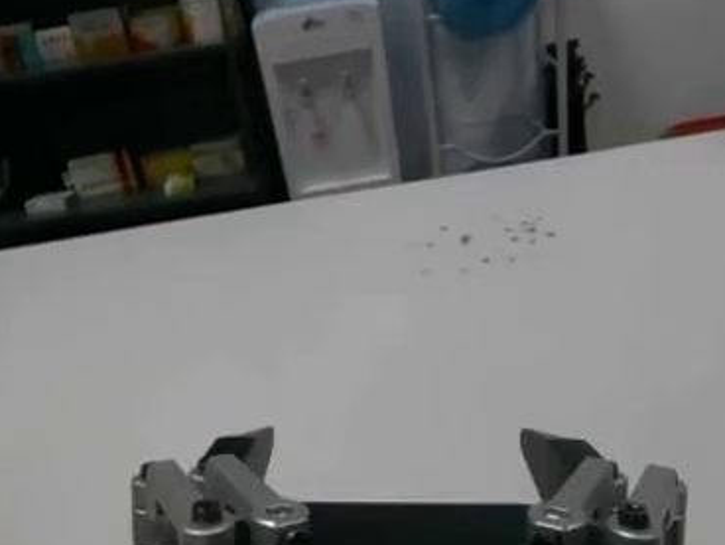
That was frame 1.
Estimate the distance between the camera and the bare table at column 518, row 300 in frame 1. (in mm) 449 millimeters
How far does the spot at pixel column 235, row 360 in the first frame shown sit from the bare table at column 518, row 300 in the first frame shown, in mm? 201 millimeters
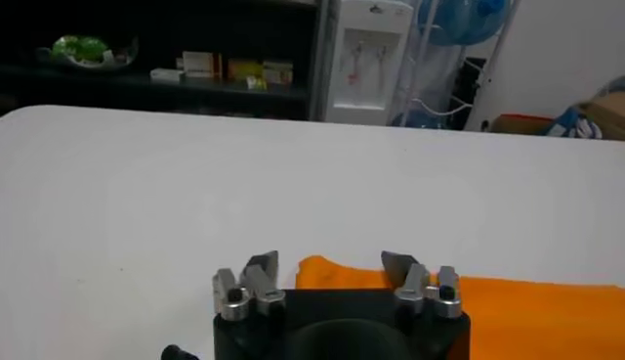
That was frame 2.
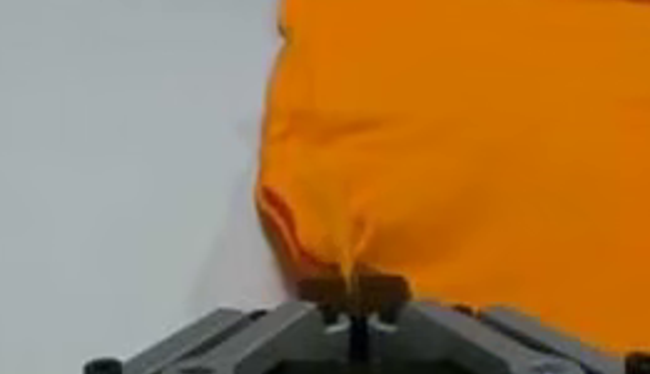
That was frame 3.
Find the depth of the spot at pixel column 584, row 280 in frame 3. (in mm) 294 millimeters
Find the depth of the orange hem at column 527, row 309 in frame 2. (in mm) 217 millimeters
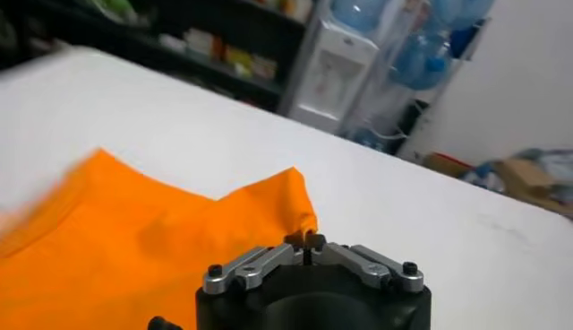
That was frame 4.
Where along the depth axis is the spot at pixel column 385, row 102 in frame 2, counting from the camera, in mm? 1464 millimeters
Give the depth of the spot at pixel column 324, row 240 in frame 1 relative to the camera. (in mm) 593 millimeters
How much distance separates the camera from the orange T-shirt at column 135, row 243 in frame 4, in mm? 279 millimeters
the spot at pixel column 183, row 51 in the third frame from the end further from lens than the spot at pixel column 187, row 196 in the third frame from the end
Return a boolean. true
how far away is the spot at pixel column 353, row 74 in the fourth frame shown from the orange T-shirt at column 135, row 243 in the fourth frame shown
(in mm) 1442 millimeters
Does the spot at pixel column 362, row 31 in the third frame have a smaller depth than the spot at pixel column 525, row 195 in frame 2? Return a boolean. false
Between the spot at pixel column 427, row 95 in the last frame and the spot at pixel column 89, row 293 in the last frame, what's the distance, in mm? 2077 millimeters
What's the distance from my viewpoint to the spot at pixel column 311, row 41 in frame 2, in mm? 1584 millimeters
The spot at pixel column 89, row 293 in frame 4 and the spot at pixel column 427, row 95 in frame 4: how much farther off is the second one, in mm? 1687 millimeters
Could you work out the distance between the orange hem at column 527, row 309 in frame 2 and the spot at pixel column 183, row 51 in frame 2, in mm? 1740 millimeters
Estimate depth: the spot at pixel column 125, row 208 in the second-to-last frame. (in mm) 298 millimeters
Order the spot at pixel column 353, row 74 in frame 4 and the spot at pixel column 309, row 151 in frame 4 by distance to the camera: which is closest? the spot at pixel column 309, row 151 in frame 4
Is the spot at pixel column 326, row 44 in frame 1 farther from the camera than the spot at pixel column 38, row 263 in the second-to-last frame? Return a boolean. true
